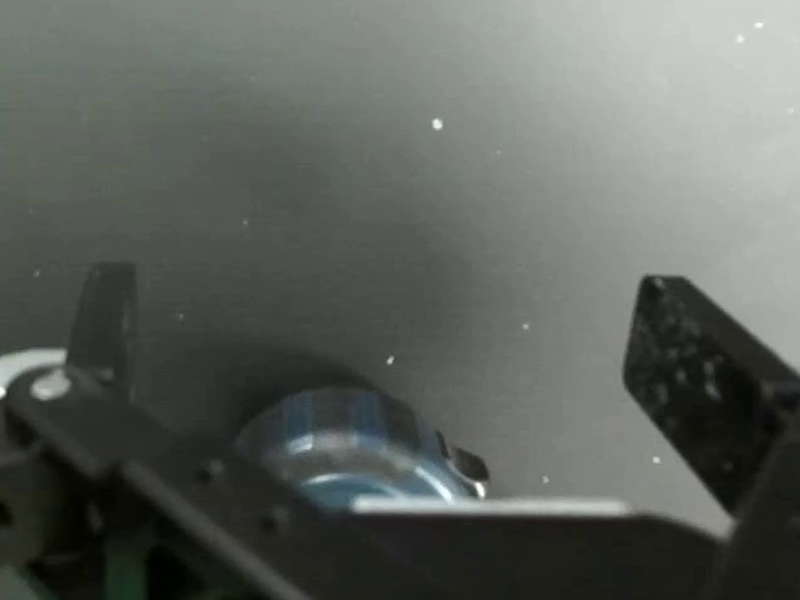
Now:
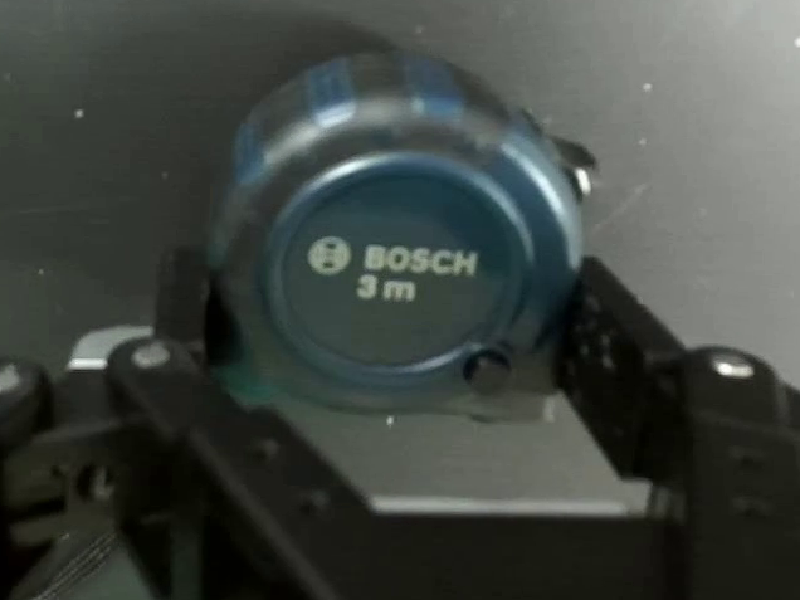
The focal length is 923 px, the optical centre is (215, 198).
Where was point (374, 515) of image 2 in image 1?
on the gripper
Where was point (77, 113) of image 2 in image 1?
hidden
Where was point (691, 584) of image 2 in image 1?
on the gripper
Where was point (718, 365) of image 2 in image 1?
on the gripper
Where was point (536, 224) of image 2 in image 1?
hidden
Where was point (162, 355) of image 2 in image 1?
on the gripper
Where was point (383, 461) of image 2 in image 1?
out of view
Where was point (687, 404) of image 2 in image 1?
on the gripper
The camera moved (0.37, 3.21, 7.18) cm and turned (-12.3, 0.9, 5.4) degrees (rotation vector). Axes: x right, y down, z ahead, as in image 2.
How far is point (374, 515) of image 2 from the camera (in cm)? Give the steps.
Match in image 1: it moves with the camera, so can't triangulate
Depth by eye: about 8.6 cm
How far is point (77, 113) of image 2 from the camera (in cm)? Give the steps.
Match in image 1: hidden, so can't triangulate
Depth by eye: about 17.7 cm
